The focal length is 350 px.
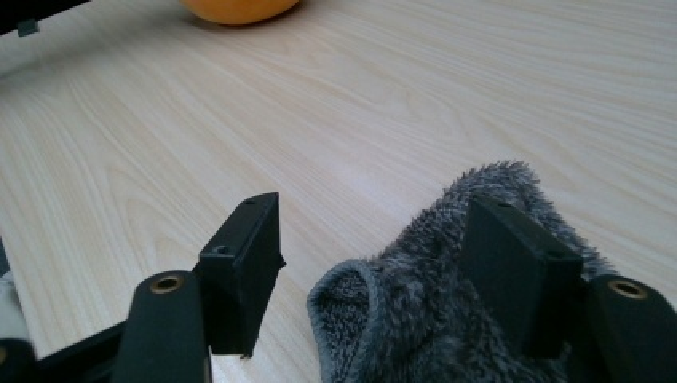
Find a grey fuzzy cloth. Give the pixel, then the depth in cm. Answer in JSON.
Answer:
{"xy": [423, 318], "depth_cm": 12.3}

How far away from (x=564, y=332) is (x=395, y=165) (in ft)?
0.463

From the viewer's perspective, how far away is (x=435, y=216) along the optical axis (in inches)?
5.37

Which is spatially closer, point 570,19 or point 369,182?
point 369,182

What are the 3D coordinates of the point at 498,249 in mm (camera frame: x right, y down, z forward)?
(37, 13, 79)

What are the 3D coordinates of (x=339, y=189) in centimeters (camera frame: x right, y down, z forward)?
(0.1, -0.1, 19.5)

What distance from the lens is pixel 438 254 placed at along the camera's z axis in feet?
0.443

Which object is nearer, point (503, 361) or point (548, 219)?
point (503, 361)

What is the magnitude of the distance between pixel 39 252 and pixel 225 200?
0.108 meters

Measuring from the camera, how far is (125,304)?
0.548 feet

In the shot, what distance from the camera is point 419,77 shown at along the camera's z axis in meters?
0.251

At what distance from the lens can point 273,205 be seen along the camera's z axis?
94 millimetres

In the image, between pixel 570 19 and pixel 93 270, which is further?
pixel 570 19

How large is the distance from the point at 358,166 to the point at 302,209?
0.140 feet

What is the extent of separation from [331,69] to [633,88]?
0.661ft

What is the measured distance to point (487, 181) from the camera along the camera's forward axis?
13.4 centimetres

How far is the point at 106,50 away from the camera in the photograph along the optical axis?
35.6 cm

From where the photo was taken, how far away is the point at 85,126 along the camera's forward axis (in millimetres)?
269
